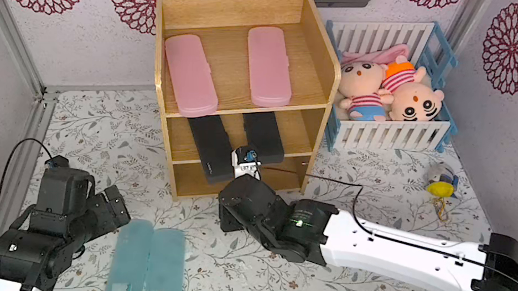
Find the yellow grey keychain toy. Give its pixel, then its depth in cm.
(445, 187), 97.4 cm
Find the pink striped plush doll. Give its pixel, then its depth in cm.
(362, 76), 105.1 cm
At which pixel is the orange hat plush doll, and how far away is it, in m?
(403, 89), 1.061 m
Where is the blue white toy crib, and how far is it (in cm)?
(427, 45), 115.5 cm
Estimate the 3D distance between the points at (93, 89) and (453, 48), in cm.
103.9
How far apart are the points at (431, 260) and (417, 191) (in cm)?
59.9
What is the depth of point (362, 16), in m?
1.113
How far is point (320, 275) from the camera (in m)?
0.887
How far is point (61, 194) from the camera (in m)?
0.537
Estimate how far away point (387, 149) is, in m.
1.091
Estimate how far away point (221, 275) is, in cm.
88.6
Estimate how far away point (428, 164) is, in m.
1.068
